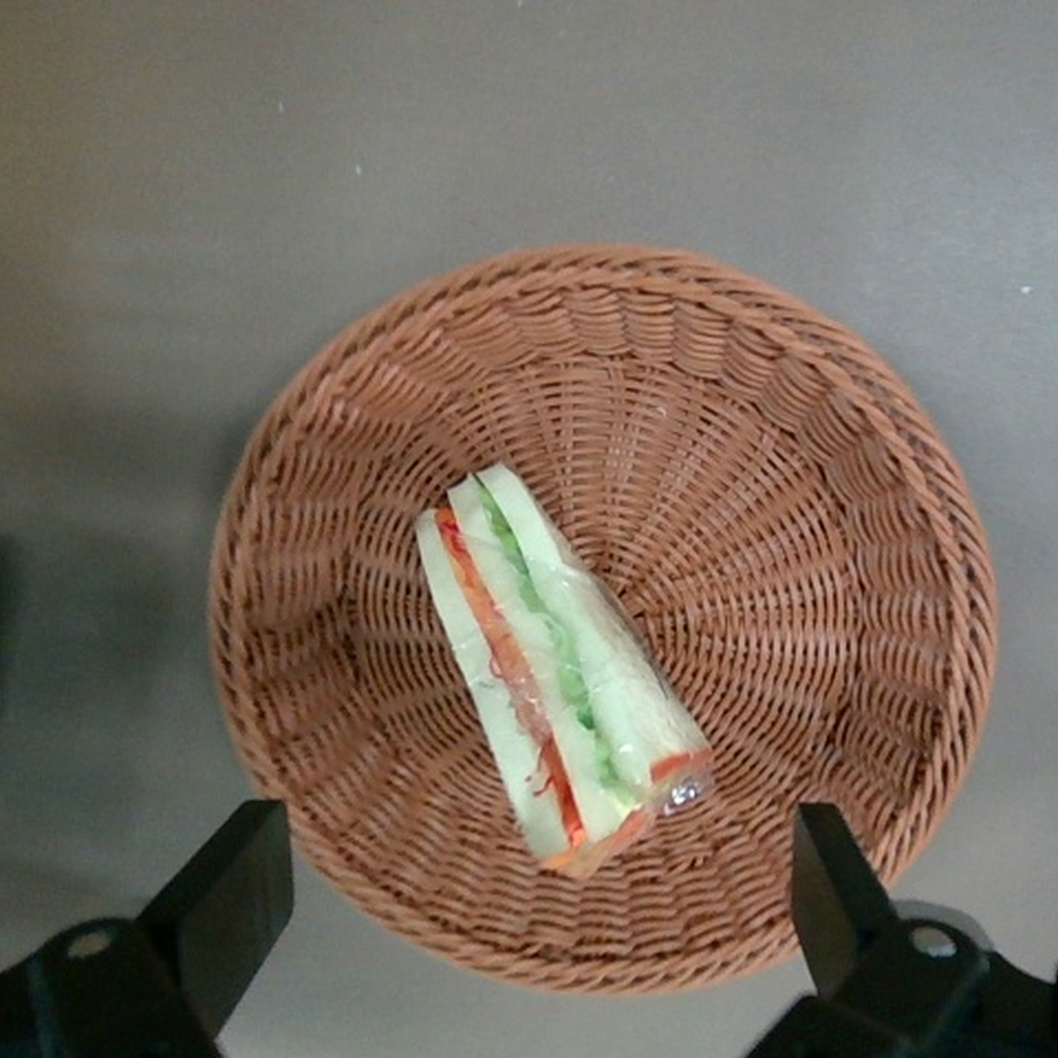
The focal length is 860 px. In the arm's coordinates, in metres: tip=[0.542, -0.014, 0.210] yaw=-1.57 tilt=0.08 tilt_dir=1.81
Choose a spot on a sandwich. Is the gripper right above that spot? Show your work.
Sandwich: at (598, 748)
Spot straight below the gripper: (602, 629)
Offset right in the picture: about 0.001 m
Offset up in the picture: about -0.028 m
Picture right, in the arm's axes = (cos(yaw), sin(yaw)) = (cos(-1.57), sin(-1.57)) = (0.001, -1.000)
Picture up, in the arm's axes = (-sin(yaw), cos(yaw)) = (1.000, 0.001)
Move = offset right * picture right + offset up * picture up = 0.001 * (0.001, -1.000) + (-0.028) * (1.000, 0.001) = (-0.028, -0.001) m
Target = tip + move = (0.542, -0.014) + (-0.028, -0.001) = (0.514, -0.015) m
Length of the move = sqrt((-0.028)^2 + (-0.001)^2) = 0.028 m
Lined up (within 0.02 m)? 0.028 >= 0.02, so no
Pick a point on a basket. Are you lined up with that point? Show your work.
Basket: at (741, 468)
Spot straight below the gripper: (602, 629)
Offset right in the picture: about 0.050 m
Offset up in the picture: about 0.047 m
Picture right, in the arm's axes = (cos(yaw), sin(yaw)) = (cos(-1.57), sin(-1.57)) = (0.001, -1.000)
Picture up, in the arm's axes = (-sin(yaw), cos(yaw)) = (1.000, 0.001)
Move = offset right * picture right + offset up * picture up = 0.050 * (0.001, -1.000) + 0.047 * (1.000, 0.001) = (0.047, -0.050) m
Target = tip + move = (0.542, -0.014) + (0.047, -0.050) = (0.589, -0.064) m
Length of the move = sqrt(0.047^2 + (-0.050)^2) = 0.069 m
Lined up (within 0.02 m)? 0.069 >= 0.02, so no
